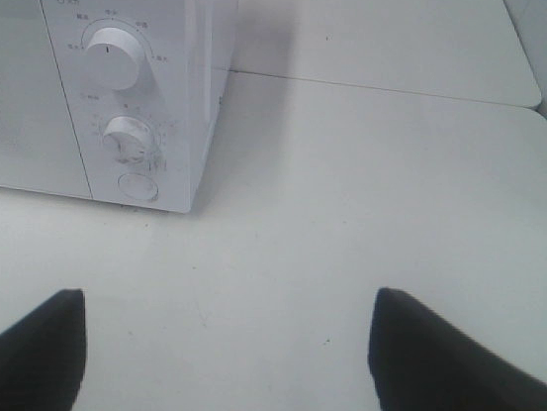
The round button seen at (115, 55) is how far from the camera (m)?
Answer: 0.311 m.
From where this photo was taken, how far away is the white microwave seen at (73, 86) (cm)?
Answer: 35.7 cm.
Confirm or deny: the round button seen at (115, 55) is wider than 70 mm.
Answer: No.
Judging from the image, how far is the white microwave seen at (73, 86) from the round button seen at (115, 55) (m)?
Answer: 0.062 m.
